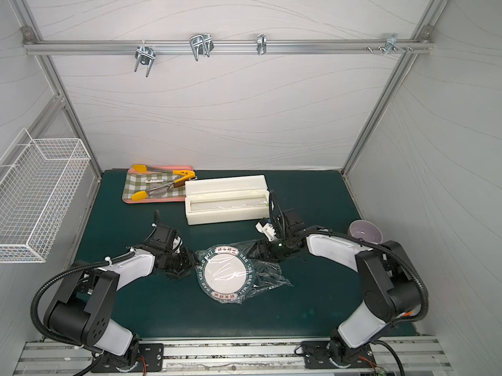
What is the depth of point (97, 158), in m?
1.19
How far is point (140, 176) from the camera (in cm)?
119.5
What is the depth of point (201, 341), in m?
0.78
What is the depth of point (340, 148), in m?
1.18
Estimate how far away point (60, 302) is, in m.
0.46
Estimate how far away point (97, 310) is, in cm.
44.1
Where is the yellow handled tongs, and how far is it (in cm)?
(179, 178), 116.4 cm
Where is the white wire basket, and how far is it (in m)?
(13, 216), 0.680 m
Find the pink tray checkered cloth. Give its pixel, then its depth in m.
(156, 185), 1.163 m
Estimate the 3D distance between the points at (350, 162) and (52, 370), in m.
1.35
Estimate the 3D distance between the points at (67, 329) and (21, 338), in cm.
46.5
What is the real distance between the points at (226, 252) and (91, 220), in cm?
56.5
